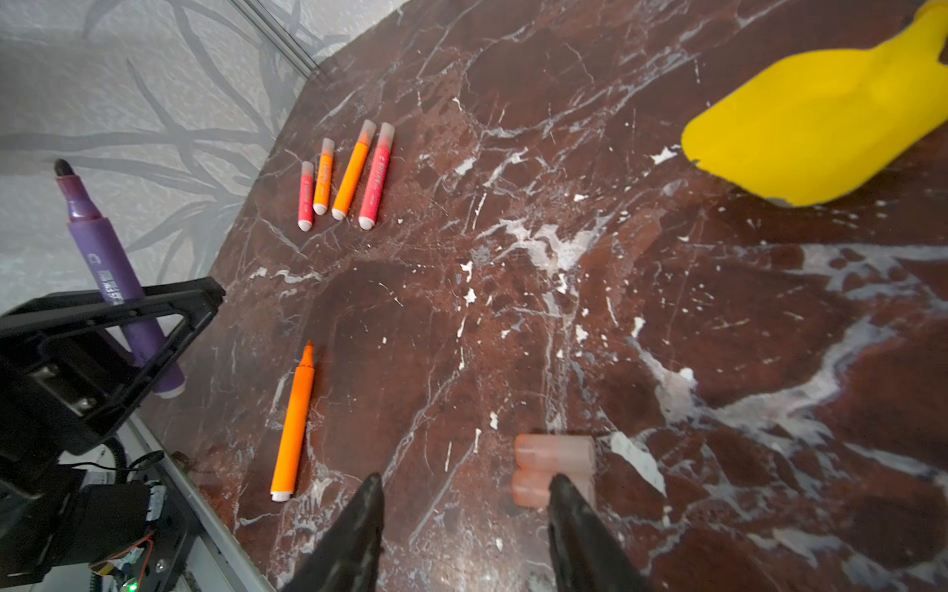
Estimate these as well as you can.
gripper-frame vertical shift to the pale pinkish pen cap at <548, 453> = down by 44 millimeters
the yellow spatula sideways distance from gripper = right by 164 millimeters
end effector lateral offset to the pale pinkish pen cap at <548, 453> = right by 42 millimeters
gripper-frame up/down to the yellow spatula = up by 87 millimeters
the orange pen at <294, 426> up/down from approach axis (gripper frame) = down by 125 millimeters
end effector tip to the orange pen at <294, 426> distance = 233 millimeters
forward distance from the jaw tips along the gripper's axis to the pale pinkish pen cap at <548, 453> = 48 millimeters
